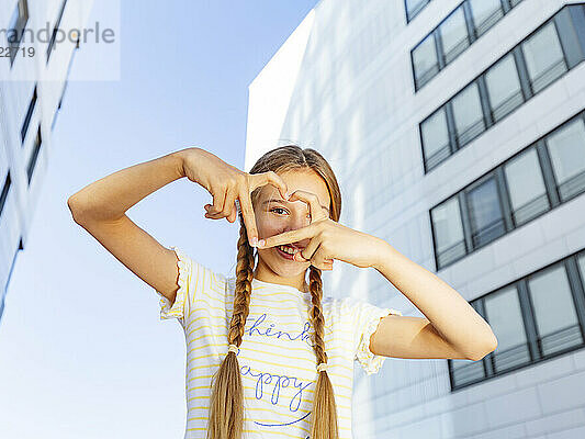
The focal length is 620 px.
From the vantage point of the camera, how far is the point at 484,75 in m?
11.9

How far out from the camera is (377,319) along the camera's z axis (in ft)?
6.31

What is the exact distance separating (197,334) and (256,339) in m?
0.17

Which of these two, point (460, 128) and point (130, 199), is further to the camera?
point (460, 128)

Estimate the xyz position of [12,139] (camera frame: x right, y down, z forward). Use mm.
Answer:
(-4837, -1375, 10726)

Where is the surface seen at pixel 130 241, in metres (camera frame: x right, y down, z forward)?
(-0.44, 0.06, 1.70)

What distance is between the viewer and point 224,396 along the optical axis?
5.04 feet

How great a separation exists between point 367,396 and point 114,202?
457 inches

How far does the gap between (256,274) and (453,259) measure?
9.88 metres

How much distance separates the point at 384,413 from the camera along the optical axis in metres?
11.9

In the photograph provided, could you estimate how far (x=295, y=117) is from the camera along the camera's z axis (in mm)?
18956

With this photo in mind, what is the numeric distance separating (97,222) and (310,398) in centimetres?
74

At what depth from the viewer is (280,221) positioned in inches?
74.1

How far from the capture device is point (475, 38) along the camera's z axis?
1228 cm

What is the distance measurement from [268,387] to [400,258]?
1.61 feet

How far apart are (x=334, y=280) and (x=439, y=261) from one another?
3599mm

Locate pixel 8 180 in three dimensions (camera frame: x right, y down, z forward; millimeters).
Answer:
(-5247, -719, 11455)

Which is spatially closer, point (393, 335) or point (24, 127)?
point (393, 335)

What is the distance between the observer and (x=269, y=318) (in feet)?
5.99

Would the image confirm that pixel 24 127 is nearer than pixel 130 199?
No

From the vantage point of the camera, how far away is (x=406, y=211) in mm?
12907

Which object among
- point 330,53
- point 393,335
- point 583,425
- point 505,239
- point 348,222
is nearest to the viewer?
point 393,335

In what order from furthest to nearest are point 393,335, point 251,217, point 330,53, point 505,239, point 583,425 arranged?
point 330,53 > point 505,239 > point 583,425 > point 393,335 > point 251,217
